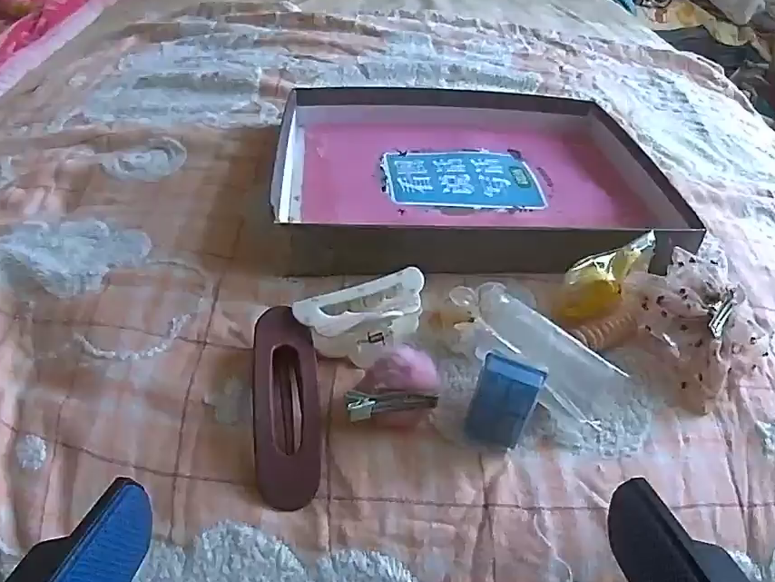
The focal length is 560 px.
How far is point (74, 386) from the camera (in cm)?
28.7
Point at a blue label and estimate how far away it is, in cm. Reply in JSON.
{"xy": [469, 179], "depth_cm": 43.1}
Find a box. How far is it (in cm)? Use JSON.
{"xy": [384, 179], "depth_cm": 42.9}
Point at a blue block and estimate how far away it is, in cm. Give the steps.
Pixel: (505, 396)
Opposite edges: (474, 393), (530, 413)
Apparent size = √((530 − 474)² + (413 − 393)²) = 59 px
Real size ≈ 2.9 cm
Depth = focal length × real size / apparent size = 560 × 2.9 / 59 = 27.5 cm
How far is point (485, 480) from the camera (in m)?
0.26
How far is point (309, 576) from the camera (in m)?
0.24
